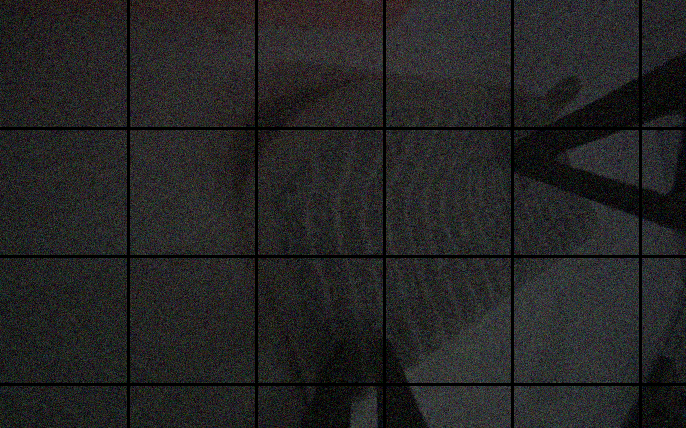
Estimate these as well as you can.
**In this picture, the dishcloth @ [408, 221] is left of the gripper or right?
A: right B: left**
A: right

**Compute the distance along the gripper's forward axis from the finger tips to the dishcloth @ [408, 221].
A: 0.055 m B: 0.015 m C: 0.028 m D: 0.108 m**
C: 0.028 m

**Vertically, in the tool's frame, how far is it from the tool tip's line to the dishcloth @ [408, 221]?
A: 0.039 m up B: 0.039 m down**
A: 0.039 m up

